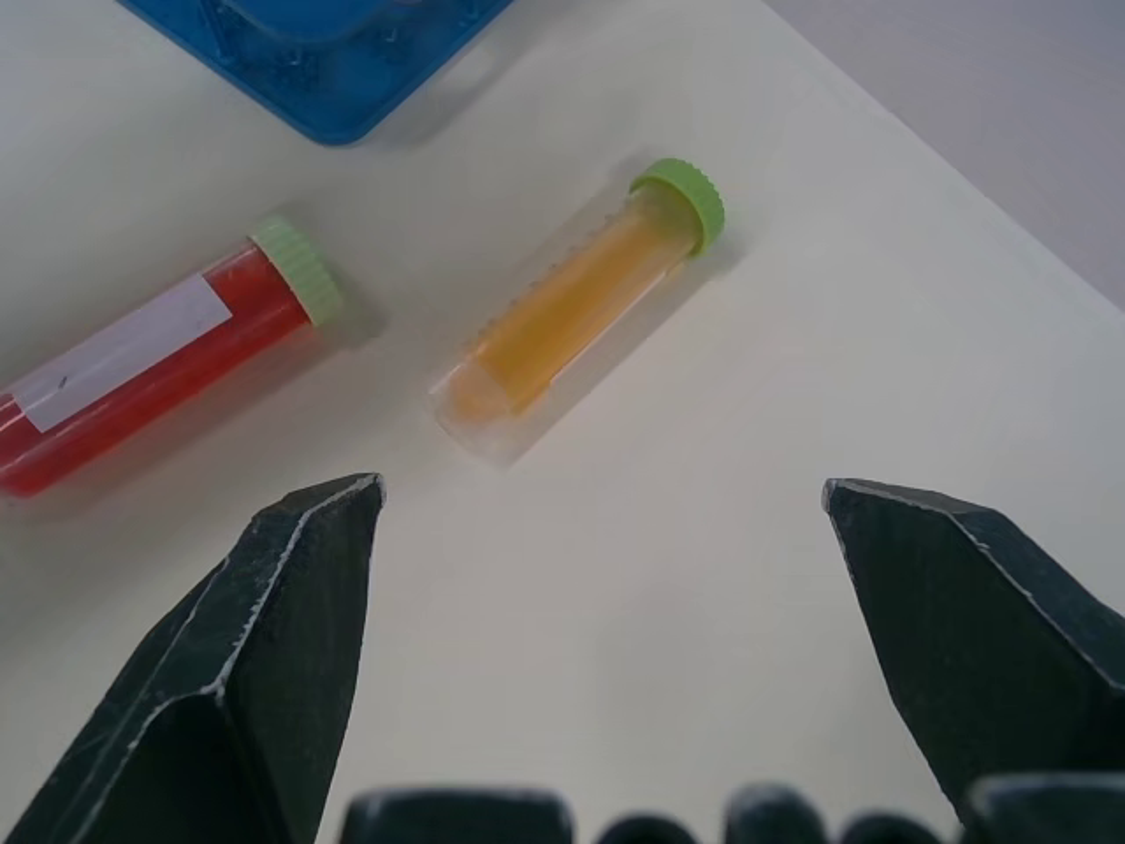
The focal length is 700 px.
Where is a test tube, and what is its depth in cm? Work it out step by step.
Position in the image: (670, 218)
Opposite edges: (451, 434), (706, 176)
Size in pixels = √((706 − 451)² + (434 − 176)²) = 363 px
True size ≈ 12.4 cm
Depth = focal length × true size / size in pixels = 700 × 12.4 / 363 = 23.9 cm
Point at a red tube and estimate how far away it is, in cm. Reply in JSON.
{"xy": [268, 312], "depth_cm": 20.4}
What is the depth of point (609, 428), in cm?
23.3
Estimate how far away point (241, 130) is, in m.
0.245
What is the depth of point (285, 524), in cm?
7.4
